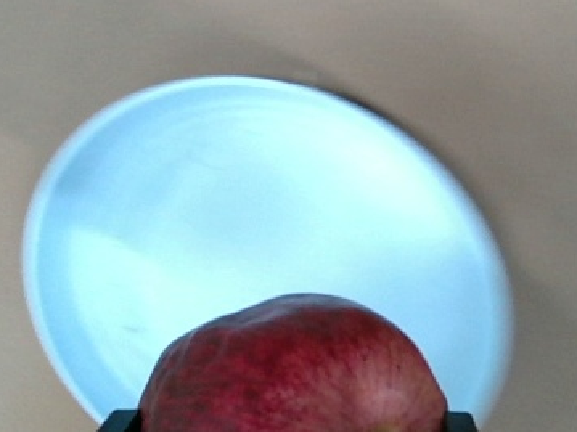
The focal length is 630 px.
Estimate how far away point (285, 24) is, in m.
0.234
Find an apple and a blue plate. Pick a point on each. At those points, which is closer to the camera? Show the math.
Apple: at (290, 415), depth ≈ 12.9 cm
Blue plate: at (208, 198), depth ≈ 26.2 cm
Compare the depths: 12.9 < 26.2
Closer: apple
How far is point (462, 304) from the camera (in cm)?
25.3
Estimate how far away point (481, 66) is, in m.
0.228
